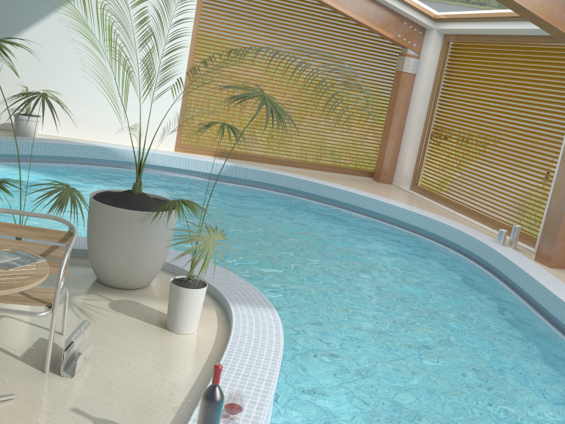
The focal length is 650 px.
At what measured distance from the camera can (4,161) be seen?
9695 millimetres

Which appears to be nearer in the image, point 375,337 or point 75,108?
point 375,337

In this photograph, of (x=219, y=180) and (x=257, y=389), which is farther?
(x=219, y=180)

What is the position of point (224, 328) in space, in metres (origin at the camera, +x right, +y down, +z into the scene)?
(-0.40, 0.81, 4.55)

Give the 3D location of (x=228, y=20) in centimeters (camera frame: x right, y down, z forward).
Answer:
(-98, -351, 1185)

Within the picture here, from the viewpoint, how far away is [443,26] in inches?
458

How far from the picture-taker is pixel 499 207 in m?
16.9

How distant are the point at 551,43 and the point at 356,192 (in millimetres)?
3687

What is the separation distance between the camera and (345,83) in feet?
12.4

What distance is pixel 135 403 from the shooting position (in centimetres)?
342

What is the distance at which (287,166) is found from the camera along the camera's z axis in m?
12.4

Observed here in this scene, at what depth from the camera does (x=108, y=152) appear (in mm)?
10579

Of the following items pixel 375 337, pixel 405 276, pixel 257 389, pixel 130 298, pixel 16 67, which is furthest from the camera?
pixel 16 67

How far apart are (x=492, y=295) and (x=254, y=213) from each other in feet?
11.5

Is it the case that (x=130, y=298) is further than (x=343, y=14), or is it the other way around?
(x=343, y=14)

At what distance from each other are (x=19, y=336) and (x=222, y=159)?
8292mm

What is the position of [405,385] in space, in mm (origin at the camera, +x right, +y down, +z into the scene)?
(900, 1269, 4764)

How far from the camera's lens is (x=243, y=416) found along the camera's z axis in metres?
3.32

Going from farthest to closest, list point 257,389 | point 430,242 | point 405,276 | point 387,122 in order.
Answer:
point 387,122
point 430,242
point 405,276
point 257,389

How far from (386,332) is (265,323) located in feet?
5.22

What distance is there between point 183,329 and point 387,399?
4.86 feet

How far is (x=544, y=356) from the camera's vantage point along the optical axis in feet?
19.1

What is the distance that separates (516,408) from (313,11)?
927 cm
